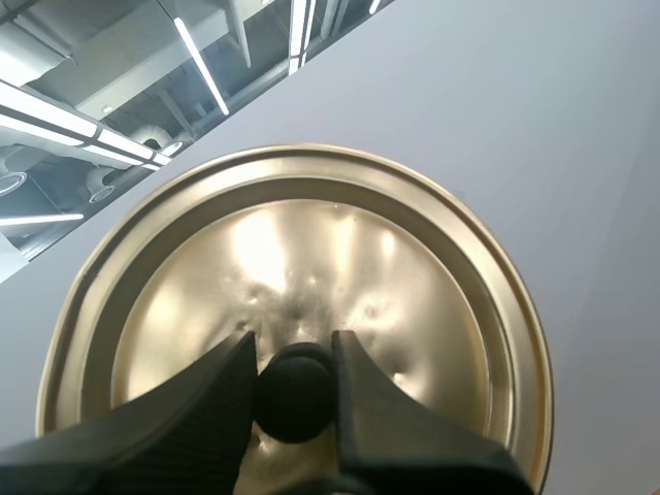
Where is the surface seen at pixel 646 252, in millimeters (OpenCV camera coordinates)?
(425, 8, 547)

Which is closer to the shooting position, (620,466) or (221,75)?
(620,466)

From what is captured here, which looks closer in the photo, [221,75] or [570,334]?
[570,334]

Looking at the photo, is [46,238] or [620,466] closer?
[620,466]

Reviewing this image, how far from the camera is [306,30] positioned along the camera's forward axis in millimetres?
2301

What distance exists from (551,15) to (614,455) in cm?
62.7

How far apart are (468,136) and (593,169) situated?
6.79 inches

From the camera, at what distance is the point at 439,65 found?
531mm

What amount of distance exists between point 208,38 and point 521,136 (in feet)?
6.861

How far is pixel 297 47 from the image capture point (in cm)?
246.2

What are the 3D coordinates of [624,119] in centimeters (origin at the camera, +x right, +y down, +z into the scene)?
(38.7, -17.2, 53.5)

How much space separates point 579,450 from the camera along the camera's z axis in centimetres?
57.1

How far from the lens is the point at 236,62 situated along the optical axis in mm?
2599

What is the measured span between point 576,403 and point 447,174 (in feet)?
1.223

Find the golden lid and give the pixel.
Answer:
(309,258)

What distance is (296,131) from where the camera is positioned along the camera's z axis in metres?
0.525

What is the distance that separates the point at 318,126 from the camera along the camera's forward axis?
0.528 meters

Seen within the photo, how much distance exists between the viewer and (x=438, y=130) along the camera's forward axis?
536 millimetres
